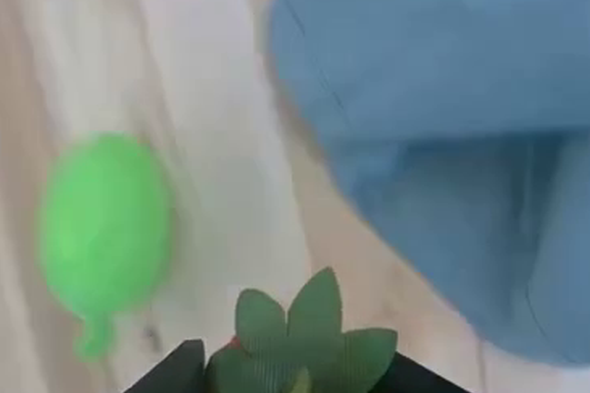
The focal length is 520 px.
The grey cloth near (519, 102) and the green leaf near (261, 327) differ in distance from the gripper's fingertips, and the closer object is the green leaf.
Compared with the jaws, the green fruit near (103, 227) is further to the left in the image.
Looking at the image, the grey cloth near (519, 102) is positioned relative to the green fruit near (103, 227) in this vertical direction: up.
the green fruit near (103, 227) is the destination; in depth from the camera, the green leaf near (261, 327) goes farther
